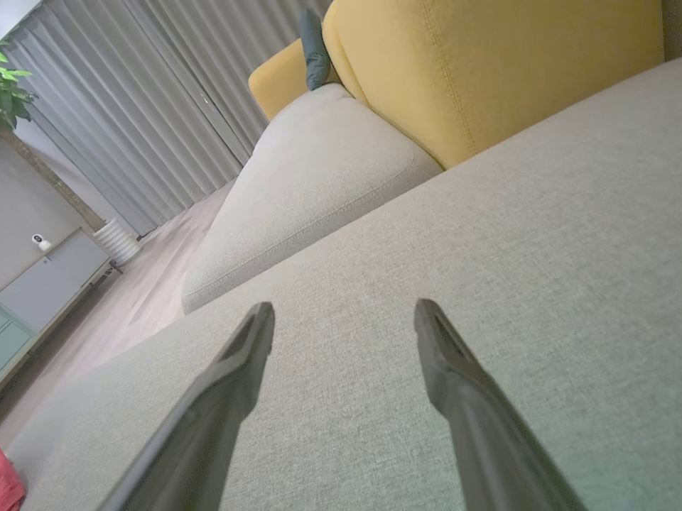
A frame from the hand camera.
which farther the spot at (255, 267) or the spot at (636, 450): The spot at (255, 267).
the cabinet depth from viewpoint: 7 feet.
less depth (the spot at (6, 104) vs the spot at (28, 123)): The spot at (6, 104).
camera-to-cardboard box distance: No cardboard box visible.
